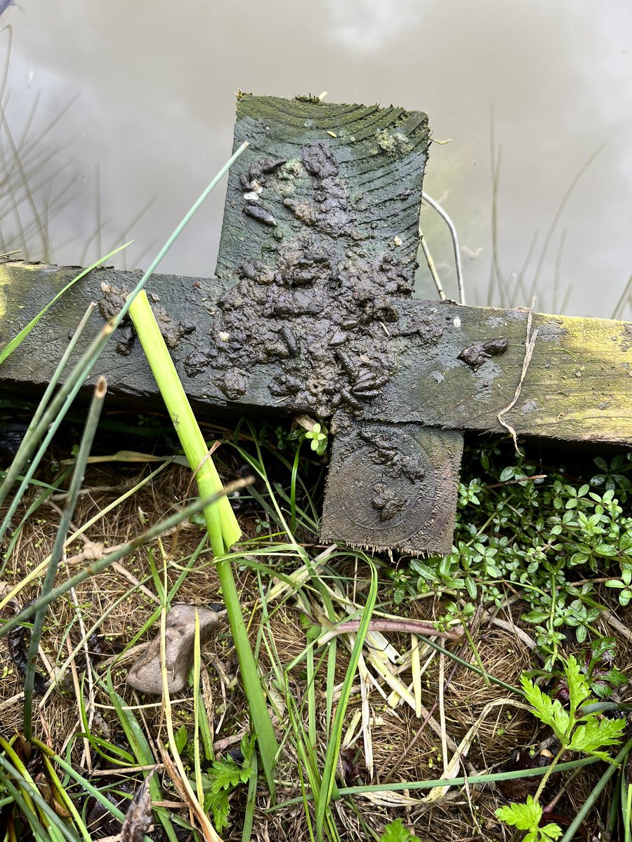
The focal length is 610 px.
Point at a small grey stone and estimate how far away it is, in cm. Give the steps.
Location: (172, 650)
Endpoints: (140, 691), (205, 607)
Apparent size = sqrt((205 - 140)**2 + (691 - 607)**2) = 106 px
Physical size ~ 5.0 cm
Distance from the camera = focal length * physical size / apparent size = 610 * 5.0 / 106 = 28.8 cm
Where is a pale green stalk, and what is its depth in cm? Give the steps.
Location: (214, 516)
Endpoints: (143, 290), (271, 792)
Apparent size = sqrt((271 - 143)**2 + (792 - 290)**2) = 518 px
Physical size ~ 22.2 cm
Distance from the camera = focal length * physical size / apparent size = 610 * 22.2 / 518 = 26.1 cm
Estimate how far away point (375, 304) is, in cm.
28.8
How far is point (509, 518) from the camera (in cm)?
31.6
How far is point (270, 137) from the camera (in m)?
0.305
